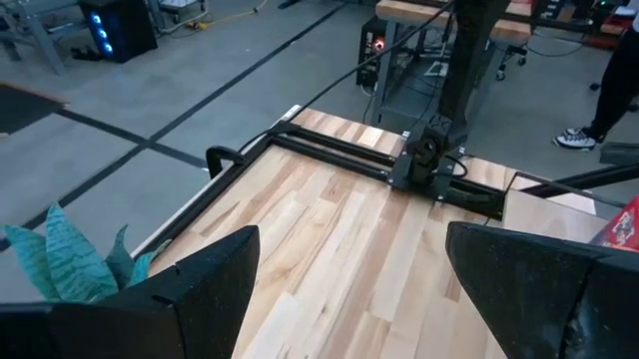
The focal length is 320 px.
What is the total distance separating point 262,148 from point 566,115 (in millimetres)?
2865

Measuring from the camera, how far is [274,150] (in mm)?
791

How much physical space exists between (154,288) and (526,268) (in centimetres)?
7.9

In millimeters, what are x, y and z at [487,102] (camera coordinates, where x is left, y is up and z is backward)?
(-1395, 681, -2723)

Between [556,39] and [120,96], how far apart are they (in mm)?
4645

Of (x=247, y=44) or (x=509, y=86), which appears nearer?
(x=509, y=86)

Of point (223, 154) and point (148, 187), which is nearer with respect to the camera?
point (223, 154)

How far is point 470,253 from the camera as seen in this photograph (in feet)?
0.300

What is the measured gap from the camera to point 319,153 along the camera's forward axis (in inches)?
30.36

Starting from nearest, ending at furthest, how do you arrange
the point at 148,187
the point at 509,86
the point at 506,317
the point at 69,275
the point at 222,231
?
the point at 506,317 < the point at 69,275 < the point at 222,231 < the point at 148,187 < the point at 509,86

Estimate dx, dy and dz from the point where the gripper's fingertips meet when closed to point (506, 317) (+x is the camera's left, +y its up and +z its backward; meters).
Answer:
(-0.035, -0.014, 0.032)

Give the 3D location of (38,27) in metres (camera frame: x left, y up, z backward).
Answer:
(2.384, 1.303, -2.690)

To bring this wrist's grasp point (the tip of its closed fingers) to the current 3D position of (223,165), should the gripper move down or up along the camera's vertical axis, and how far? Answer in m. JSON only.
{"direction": "up", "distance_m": 0.060}

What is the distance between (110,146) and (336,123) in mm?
1914

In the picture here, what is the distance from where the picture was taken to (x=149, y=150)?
212.5cm

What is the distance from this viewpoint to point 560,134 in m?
2.416

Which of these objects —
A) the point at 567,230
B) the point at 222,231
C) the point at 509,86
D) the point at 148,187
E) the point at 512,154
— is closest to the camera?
the point at 567,230

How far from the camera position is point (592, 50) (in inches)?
147.94

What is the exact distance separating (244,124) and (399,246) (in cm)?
201.9

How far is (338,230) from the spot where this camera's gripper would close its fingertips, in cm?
51.7

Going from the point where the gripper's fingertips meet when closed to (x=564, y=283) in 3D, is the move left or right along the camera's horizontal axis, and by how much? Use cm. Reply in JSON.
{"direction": "right", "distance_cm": 3.6}

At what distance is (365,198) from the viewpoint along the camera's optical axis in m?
0.684

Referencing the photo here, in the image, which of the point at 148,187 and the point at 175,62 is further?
the point at 175,62

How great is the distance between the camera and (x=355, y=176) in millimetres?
736

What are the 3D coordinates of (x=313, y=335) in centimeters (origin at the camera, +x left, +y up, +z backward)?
(1.5, -22.6, -47.7)

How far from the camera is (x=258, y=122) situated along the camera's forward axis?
7.973 feet

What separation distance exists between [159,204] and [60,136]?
107.5 cm
